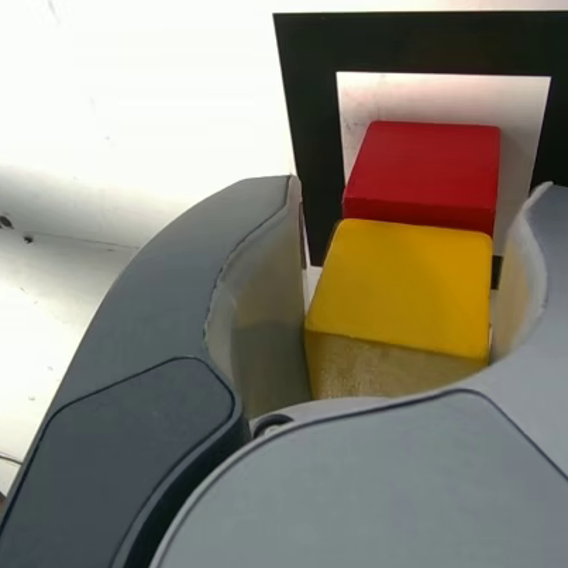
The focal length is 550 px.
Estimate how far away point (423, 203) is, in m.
0.142
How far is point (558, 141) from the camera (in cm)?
16.2
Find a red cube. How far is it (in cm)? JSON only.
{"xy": [419, 174], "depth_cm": 15.2}
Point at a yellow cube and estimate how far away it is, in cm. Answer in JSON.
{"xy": [398, 322], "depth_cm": 12.1}
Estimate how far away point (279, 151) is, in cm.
19.6
